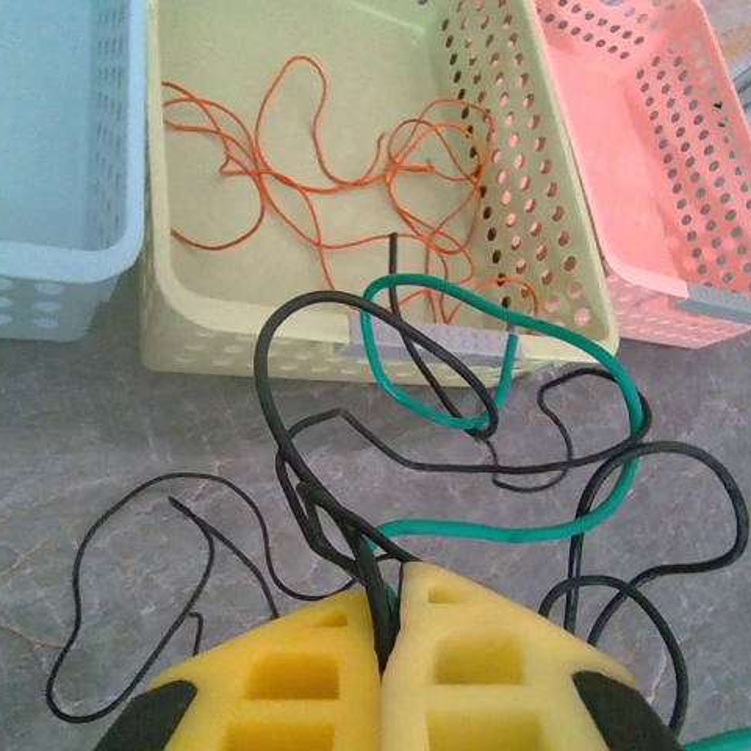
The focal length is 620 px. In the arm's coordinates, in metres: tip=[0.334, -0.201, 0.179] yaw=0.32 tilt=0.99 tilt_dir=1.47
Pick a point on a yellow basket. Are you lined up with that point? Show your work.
Yellow basket: at (393, 55)
Spot straight below the gripper: (152, 632)
Error right in the image ≈ 0.100 m
Error up in the image ≈ 0.350 m
Image right, in the arm's axes = (cos(yaw), sin(yaw)) = (cos(0.32), sin(0.32)) = (0.949, 0.315)
Image up, in the arm's axes = (-sin(yaw), cos(yaw)) = (-0.315, 0.949)
Move = error right · image right + error up · image up = 0.100 · (0.949, 0.315) + 0.350 · (-0.315, 0.949) = (-0.015, 0.364) m
New position = tip + move = (0.334, -0.201) + (-0.015, 0.364) = (0.319, 0.163) m
Length of the move = √((-0.015)² + 0.364²) = 0.364 m
Lined up (within 0.02 m)? 0.364 ≥ 0.02, so no
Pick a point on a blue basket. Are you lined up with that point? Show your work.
Blue basket: at (14, 118)
Spot straight below the gripper: (152, 632)
Error right in the image ≈ -0.088 m
Error up in the image ≈ 0.202 m
Image right, in the arm's axes = (cos(yaw), sin(yaw)) = (cos(0.32), sin(0.32)) = (0.949, 0.315)
Image up, in the arm's axes = (-sin(yaw), cos(yaw)) = (-0.315, 0.949)
Move = error right · image right + error up · image up = -0.088 · (0.949, 0.315) + 0.202 · (-0.315, 0.949) = (-0.147, 0.164) m
New position = tip + move = (0.334, -0.201) + (-0.147, 0.164) = (0.187, -0.037) m
Length of the move = √((-0.147)² + 0.164²) = 0.220 m
Lined up (within 0.02 m)? 0.220 ≥ 0.02, so no
